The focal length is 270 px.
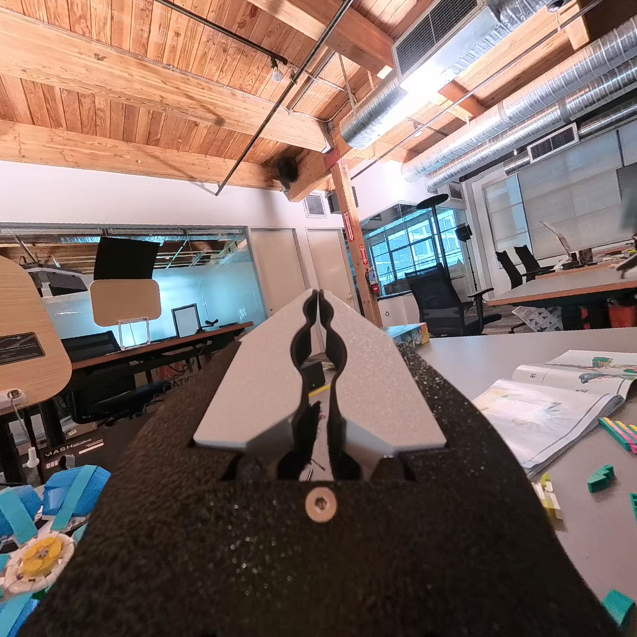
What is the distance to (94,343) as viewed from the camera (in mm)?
2173

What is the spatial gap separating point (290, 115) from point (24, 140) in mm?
2904

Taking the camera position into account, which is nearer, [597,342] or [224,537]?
[224,537]

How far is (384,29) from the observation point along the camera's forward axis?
2716 mm

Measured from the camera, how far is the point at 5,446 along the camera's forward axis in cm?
134.7

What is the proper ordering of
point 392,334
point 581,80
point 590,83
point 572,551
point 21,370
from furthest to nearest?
point 590,83
point 581,80
point 392,334
point 21,370
point 572,551

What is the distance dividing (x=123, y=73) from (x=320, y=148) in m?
2.279

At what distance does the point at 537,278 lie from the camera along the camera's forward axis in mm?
2508

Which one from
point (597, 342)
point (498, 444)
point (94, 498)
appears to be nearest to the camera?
point (498, 444)

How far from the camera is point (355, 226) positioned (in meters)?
4.027

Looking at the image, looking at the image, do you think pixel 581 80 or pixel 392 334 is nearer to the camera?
pixel 392 334

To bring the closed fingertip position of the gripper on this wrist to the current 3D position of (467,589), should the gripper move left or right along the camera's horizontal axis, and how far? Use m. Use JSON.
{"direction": "right", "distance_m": 0.022}

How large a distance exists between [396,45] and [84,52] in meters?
2.581

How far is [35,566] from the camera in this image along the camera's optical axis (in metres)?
0.154

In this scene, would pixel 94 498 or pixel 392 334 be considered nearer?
pixel 94 498

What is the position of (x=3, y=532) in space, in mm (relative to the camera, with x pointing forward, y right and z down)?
(164, -194, 132)

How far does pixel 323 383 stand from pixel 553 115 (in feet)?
18.554

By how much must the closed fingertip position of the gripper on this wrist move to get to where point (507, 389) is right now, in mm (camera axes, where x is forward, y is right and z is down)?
(231, 271, 117)

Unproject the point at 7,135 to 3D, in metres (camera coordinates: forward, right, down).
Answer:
(2.729, -3.179, -1.872)

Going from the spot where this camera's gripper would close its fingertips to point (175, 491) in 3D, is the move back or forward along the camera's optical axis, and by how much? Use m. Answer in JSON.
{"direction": "back", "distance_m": 0.097}

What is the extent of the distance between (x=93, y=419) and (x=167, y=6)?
318.1 cm

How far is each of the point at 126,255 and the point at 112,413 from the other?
4.138 feet

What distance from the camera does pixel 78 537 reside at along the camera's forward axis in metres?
0.170

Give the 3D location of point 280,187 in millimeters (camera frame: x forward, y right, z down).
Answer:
(4793, -681, -2353)

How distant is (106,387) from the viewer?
2102mm

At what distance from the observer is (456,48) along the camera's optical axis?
2.067 meters

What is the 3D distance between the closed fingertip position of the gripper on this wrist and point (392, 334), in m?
0.650
